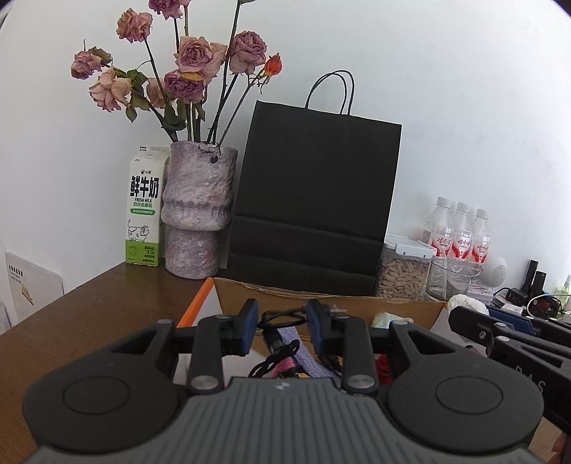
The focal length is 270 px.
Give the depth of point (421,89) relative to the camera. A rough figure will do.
Its depth is about 47 cm.
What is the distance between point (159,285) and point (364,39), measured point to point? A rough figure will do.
Roughly 66 cm in a straight line.
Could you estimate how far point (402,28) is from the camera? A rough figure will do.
Roughly 44 cm.
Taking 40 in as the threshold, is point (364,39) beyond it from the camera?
no
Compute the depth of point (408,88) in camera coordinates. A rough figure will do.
It's about 48 cm away.
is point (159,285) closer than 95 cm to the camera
yes
